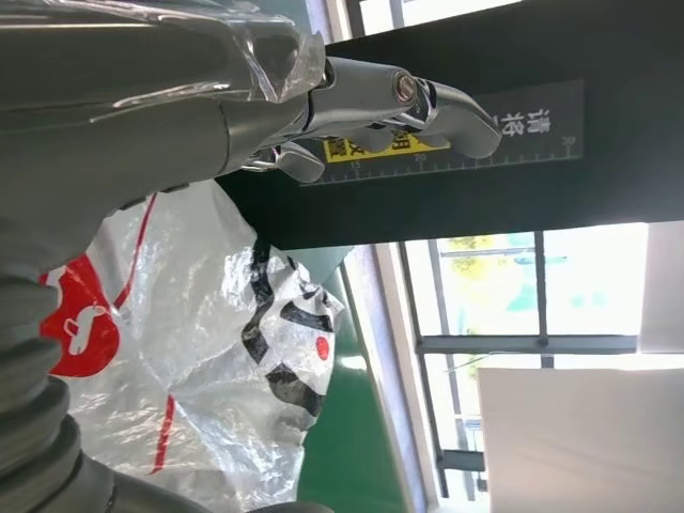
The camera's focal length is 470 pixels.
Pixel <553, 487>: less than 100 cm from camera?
no

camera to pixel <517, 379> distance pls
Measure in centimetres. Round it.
238

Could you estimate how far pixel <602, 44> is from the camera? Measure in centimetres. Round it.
24

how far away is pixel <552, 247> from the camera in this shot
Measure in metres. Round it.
2.42

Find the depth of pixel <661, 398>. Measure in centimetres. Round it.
211

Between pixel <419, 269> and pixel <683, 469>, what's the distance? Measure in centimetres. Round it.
177

